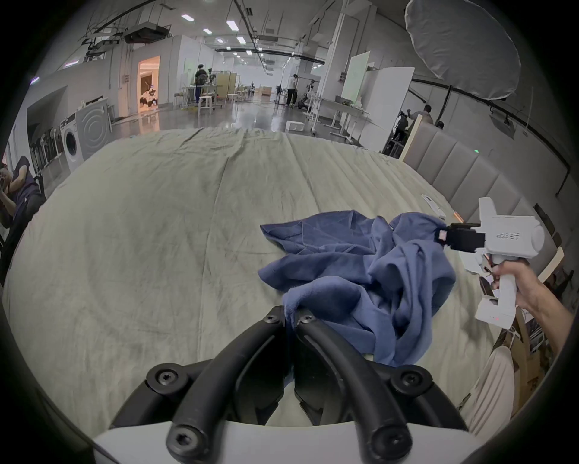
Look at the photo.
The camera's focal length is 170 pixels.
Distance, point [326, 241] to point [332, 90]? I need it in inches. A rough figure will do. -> 230 inches
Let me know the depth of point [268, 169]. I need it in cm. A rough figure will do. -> 45 centimetres
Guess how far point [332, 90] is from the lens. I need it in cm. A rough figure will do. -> 397 centimetres
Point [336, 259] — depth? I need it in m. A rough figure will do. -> 0.22 metres
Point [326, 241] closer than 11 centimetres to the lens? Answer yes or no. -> no
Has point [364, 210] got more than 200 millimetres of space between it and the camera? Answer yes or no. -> yes
